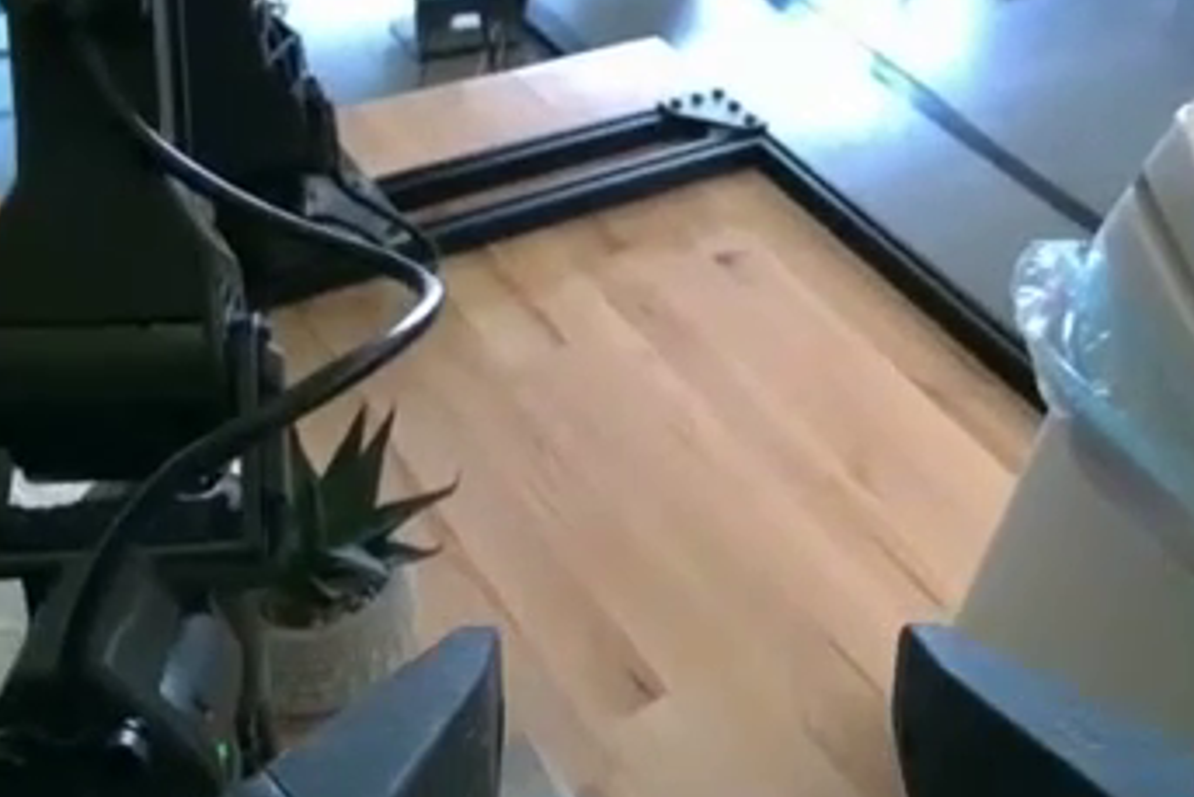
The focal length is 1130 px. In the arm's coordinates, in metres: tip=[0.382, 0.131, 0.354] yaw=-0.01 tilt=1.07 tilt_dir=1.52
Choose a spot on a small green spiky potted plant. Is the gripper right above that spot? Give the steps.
Small green spiky potted plant: at (328, 558)
Where the gripper would land: below the picture
Offset right in the picture ≈ -0.103 m
Offset up in the picture ≈ 0.218 m
Picture right, in the arm's axes = (cos(yaw), sin(yaw)) = (cos(-0.01), sin(-0.01)) = (1.000, -0.010)
Picture up, in the arm's axes = (-sin(yaw), cos(yaw)) = (0.010, 1.000)
Move = offset right * picture right + offset up * picture up = -0.103 * (1.000, -0.010) + 0.218 * (0.010, 1.000) = (-0.101, 0.219) m
New position = tip + move = (0.382, 0.131) + (-0.101, 0.219) = (0.281, 0.350) m
Distance to move = sqrt((-0.101)^2 + 0.219^2) = 0.241 m
Lined up (within 0.02 m)? 0.241 >= 0.02, so no
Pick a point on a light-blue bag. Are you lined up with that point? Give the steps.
Light-blue bag: at (1077, 314)
Where the gripper would land: below the picture
Offset right in the picture ≈ 0.138 m
Offset up in the picture ≈ 0.201 m
Picture right, in the arm's axes = (cos(yaw), sin(yaw)) = (cos(-0.01), sin(-0.01)) = (1.000, -0.010)
Picture up, in the arm's axes = (-sin(yaw), cos(yaw)) = (0.010, 1.000)
Move = offset right * picture right + offset up * picture up = 0.138 * (1.000, -0.010) + 0.201 * (0.010, 1.000) = (0.140, 0.200) m
New position = tip + move = (0.382, 0.131) + (0.140, 0.200) = (0.522, 0.331) m
Distance to move = sqrt(0.140^2 + 0.200^2) = 0.244 m
Lined up (within 0.02 m)? 0.244 >= 0.02, so no
